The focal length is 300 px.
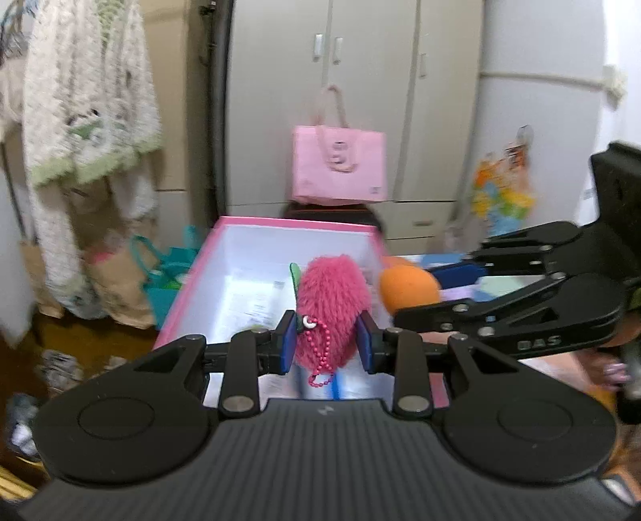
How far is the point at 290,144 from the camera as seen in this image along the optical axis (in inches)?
39.83

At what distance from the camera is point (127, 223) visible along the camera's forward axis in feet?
3.122

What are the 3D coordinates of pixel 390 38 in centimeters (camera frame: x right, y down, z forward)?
(24.4, -77.1, 88.7)

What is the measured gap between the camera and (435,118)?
1.092 metres

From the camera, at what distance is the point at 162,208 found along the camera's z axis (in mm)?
1107

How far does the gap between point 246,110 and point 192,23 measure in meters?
0.469

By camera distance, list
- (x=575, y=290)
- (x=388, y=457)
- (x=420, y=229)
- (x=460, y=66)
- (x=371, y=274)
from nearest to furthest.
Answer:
(x=388, y=457) < (x=575, y=290) < (x=371, y=274) < (x=460, y=66) < (x=420, y=229)

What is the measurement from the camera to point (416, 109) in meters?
1.056

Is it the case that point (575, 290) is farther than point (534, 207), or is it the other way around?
point (534, 207)

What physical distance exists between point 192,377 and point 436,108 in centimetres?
127.1

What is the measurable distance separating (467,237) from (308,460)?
140.9cm

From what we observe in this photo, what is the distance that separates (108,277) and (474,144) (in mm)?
1545

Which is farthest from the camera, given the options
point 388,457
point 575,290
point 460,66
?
point 460,66

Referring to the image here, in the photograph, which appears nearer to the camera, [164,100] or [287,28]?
[287,28]

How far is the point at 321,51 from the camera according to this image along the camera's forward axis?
2.850ft

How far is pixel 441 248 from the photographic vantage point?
53.28 inches

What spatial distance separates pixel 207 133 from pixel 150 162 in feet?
0.953

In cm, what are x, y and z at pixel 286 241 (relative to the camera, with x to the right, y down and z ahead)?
(-5.0, -0.9, 40.1)

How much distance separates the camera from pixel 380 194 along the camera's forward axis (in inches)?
40.02

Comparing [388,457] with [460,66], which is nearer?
[388,457]

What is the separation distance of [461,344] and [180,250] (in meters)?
1.111

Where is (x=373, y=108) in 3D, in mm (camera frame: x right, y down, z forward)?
(184, -518, 1016)

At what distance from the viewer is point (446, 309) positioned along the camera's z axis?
15.4cm
